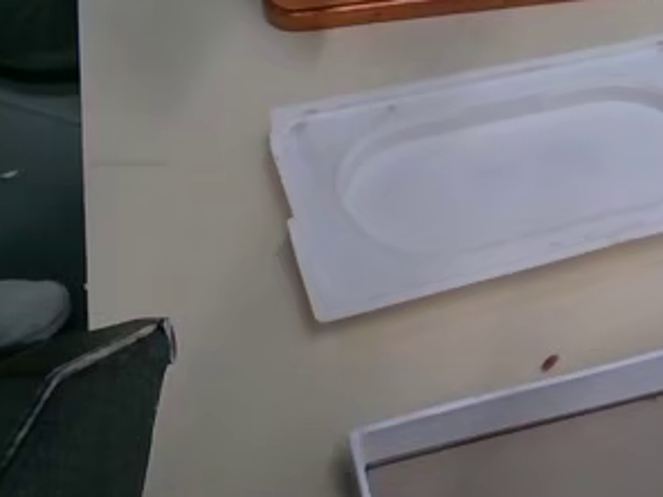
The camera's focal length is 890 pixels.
- need distance the spot at (540, 412) to the spot at (661, 484)
I need it in cm. A rough figure will do.
- 4 centimetres
- Compute the depth of the spot at (387, 441) in camera coordinates. I need it in cm. A rough figure will do.
- 24 centimetres
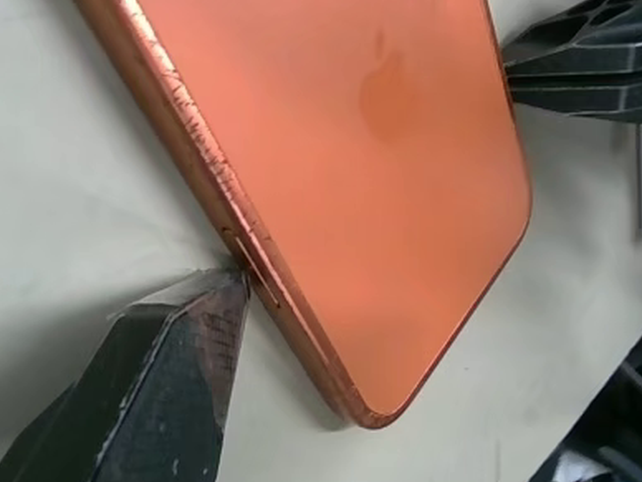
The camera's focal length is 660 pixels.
- need distance the spot at (187, 267) to the spot at (325, 45)
I need it in cm. A rough figure will do.
- 4 centimetres
- Compute the depth of the spot at (325, 45) in camera coordinates. I need it in cm. A rough figure will do.
- 10 centimetres
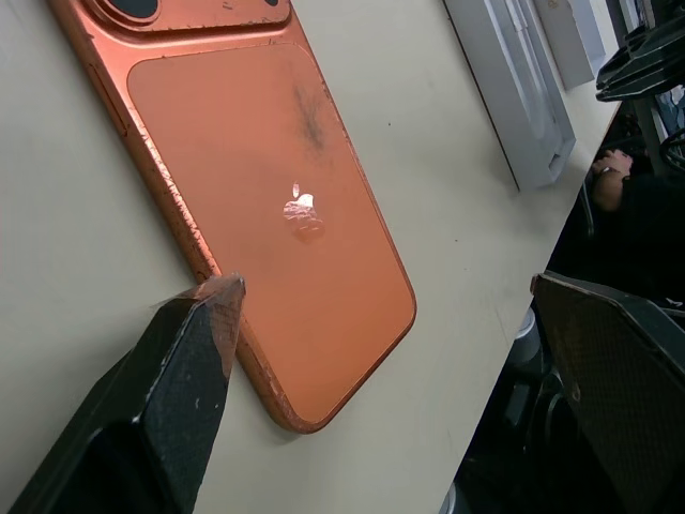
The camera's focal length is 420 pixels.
- need distance the spot at (59, 223) to the spot at (634, 402)
I need it in cm. A rough figure will do.
- 11 centimetres
- Compute the depth of the spot at (328, 134) in camera coordinates. I need it in cm. A rough figure will do.
- 14 centimetres
